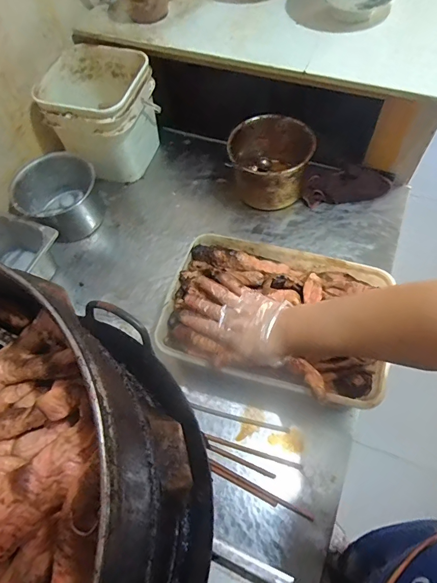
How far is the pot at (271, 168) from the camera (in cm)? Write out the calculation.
Edges: (271, 113), (271, 211)
True size ≈ 21.2 cm
Size in the image = 211 − 113 = 98 px
Focal length ≈ 380 px
Depth = focal length × true size ÷ size in the image = 380 × 21.2 ÷ 98 = 82.2 cm
